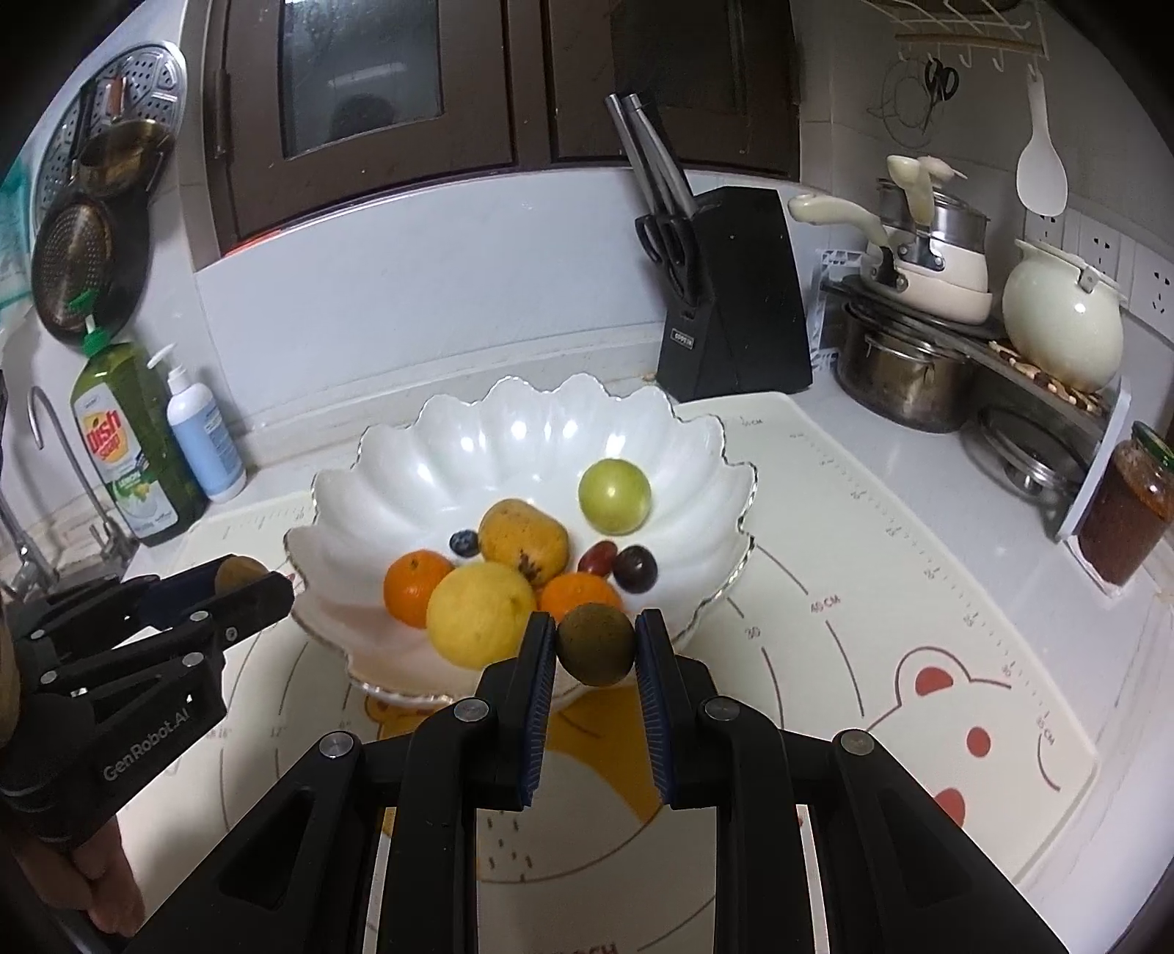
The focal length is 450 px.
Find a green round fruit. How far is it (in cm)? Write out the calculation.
Location: (613, 488)
Edges: (615, 459), (615, 535)
Size in the image = 535 - 459 = 76 px
Actual size ≈ 4.9 cm
Distance = focal length · actual size / size in the image = 450 · 4.9 / 76 = 29.0 cm
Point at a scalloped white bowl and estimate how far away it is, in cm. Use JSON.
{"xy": [422, 481], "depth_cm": 34.0}
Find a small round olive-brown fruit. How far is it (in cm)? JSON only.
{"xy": [596, 637], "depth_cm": 11.1}
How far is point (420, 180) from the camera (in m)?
0.380
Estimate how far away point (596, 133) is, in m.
0.396
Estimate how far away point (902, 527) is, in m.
0.304
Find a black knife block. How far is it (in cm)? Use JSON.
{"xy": [743, 336], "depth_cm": 41.3}
